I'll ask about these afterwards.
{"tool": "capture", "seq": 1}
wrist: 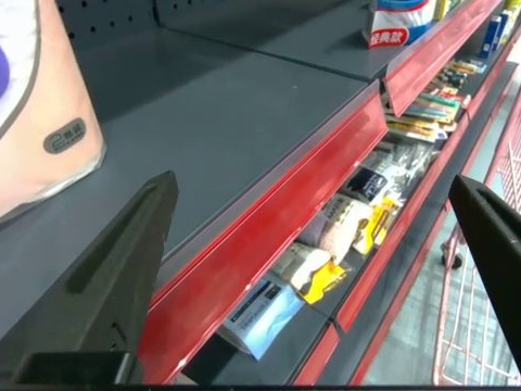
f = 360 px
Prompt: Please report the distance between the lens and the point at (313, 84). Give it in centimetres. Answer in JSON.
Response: {"result_cm": 31}

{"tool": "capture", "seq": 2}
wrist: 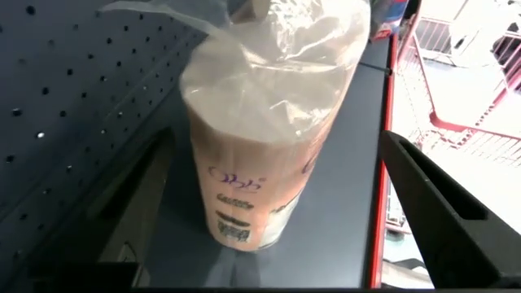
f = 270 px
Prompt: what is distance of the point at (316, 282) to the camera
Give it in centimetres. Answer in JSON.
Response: {"result_cm": 23}

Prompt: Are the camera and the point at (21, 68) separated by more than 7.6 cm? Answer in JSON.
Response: {"result": true}

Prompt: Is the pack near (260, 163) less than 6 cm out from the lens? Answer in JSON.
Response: {"result": false}

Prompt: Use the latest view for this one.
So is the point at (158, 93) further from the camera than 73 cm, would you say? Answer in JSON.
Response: {"result": false}

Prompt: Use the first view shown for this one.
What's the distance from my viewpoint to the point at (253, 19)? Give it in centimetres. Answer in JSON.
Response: {"result_cm": 46}

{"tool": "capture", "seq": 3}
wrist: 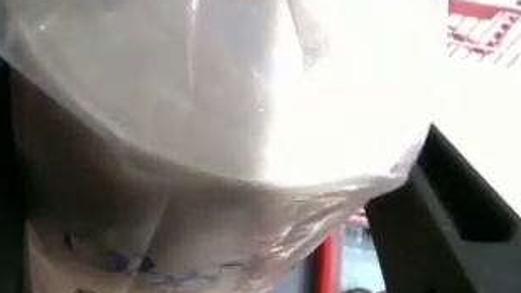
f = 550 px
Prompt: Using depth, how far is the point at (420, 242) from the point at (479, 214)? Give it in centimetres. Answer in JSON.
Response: {"result_cm": 1}

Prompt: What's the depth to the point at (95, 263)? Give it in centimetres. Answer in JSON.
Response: {"result_cm": 10}

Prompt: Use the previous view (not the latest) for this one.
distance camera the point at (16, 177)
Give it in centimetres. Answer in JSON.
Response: {"result_cm": 20}

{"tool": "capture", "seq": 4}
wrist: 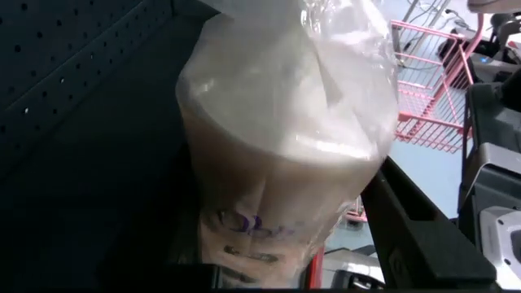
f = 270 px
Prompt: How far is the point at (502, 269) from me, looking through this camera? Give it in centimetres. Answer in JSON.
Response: {"result_cm": 33}

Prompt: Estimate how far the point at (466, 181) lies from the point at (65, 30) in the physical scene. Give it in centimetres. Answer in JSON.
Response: {"result_cm": 58}

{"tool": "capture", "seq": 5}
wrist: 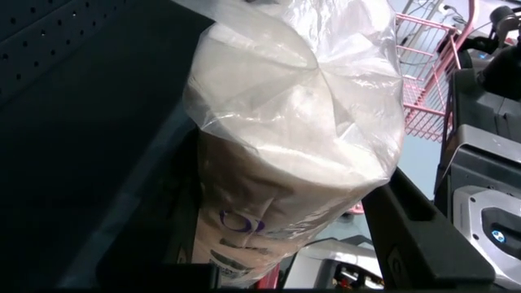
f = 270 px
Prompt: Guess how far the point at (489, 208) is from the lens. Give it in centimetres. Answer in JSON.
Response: {"result_cm": 36}

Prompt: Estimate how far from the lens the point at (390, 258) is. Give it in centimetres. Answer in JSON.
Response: {"result_cm": 10}

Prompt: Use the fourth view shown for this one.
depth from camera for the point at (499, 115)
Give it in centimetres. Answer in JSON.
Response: {"result_cm": 50}

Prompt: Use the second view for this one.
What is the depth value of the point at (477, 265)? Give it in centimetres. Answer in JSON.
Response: {"result_cm": 7}

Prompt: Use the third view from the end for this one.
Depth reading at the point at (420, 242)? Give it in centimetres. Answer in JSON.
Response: {"result_cm": 10}

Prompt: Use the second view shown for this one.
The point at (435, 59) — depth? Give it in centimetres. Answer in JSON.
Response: {"result_cm": 187}

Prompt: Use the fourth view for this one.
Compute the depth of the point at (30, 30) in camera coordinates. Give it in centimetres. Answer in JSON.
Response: {"result_cm": 23}

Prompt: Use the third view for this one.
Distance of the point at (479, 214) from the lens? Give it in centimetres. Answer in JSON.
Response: {"result_cm": 10}

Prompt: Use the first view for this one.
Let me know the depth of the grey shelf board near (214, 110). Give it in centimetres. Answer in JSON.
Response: {"result_cm": 29}

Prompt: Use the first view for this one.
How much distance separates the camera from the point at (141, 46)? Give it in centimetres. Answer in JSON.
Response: {"result_cm": 41}

